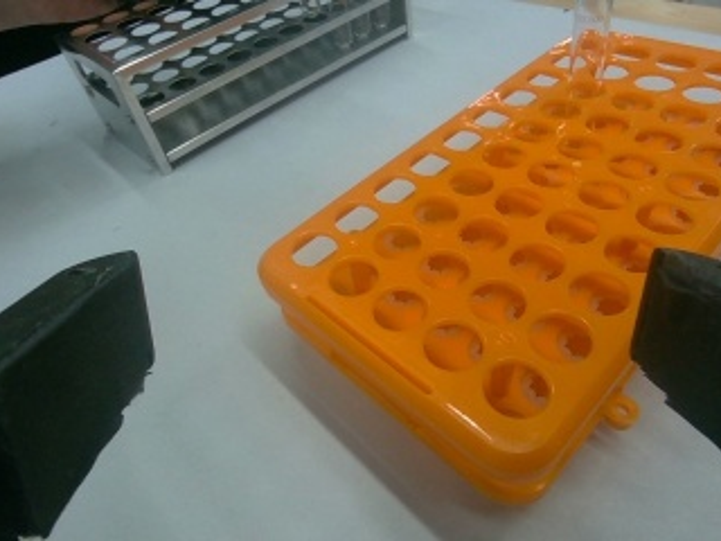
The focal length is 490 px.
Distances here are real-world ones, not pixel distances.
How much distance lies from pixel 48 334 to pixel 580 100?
0.24 metres

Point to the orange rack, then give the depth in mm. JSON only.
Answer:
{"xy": [555, 226], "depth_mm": 183}

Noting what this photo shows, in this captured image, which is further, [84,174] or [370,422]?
[84,174]

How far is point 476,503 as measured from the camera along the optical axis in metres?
0.17

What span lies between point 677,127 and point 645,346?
16.8 cm

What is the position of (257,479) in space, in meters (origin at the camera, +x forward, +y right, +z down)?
(0.180, -0.038, 0.077)

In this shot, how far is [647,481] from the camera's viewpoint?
0.16m

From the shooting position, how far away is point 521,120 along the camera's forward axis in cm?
22.6

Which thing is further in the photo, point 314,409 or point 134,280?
point 314,409

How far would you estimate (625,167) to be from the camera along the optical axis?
19.9cm

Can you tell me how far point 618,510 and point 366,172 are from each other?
0.21 m

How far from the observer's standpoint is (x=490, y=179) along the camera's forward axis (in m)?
0.20

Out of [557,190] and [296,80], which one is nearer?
[557,190]

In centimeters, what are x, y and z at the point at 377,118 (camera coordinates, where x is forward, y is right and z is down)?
(33.9, 1.2, -10.5)

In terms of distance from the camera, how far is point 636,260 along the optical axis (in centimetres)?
16.8

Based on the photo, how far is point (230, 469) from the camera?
0.18 m

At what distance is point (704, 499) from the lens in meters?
0.16

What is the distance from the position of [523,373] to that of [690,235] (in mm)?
80
